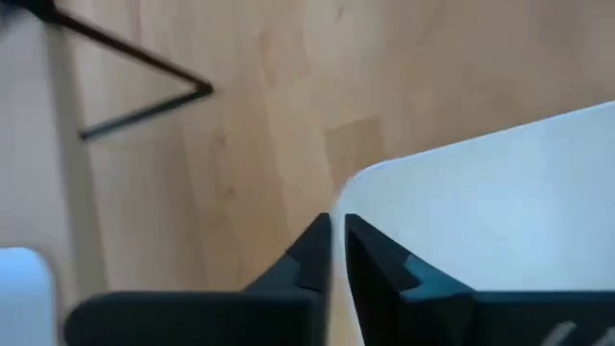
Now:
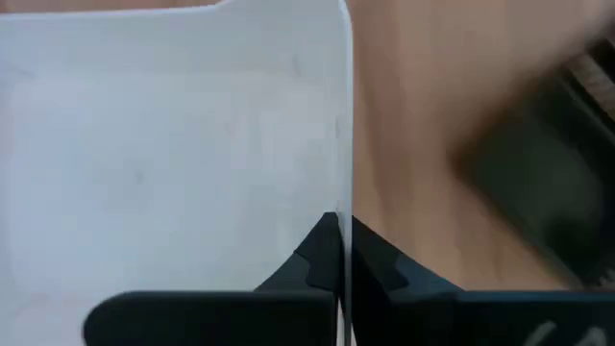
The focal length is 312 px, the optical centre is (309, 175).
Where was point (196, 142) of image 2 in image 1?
[548, 212]
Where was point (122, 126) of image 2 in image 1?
[476, 200]
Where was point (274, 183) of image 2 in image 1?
out of view
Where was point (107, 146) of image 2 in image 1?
[463, 216]
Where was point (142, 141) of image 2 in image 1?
[495, 212]
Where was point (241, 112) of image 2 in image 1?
[595, 185]
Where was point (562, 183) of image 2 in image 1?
out of view
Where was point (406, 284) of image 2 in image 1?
on the gripper
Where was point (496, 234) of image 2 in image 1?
out of view
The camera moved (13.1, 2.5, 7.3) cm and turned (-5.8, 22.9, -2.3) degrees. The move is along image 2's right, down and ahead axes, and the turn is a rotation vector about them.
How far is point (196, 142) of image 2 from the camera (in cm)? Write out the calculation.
Same point in image 1: (548, 212)
Lens distortion: small
Corrected for the turn = (548, 212) rotated by (5.8, -22.9, 2.3) degrees = (388, 182)
Disparity in x = 388 − 196 = 192 px
Pixels from centre = 388 − 309 = 79 px
Depth = (focal length × move right − pixels from centre × move ahead) ÷ disparity = (312 × 13.1 − 79 × 7.3) ÷ 192 = (4087.2 − 576.7) ÷ 192 = 3510.5 ÷ 192 = 18.3 cm
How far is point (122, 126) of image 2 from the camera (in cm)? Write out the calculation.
Same point in image 1: (476, 200)
Lens distortion: small
Corrected for the turn = (476, 200) rotated by (5.8, -22.9, 2.3) degrees = (337, 170)
Disparity in x = 337 − 122 = 215 px
Pixels from centre = 337 − 309 = 28 px
Depth = (focal length × move right − pixels from centre × move ahead) ÷ disparity = (312 × 13.1 − 28 × 7.3) ÷ 215 = (4087.2 − 204.4) ÷ 215 = 3882.8 ÷ 215 = 18.1 cm
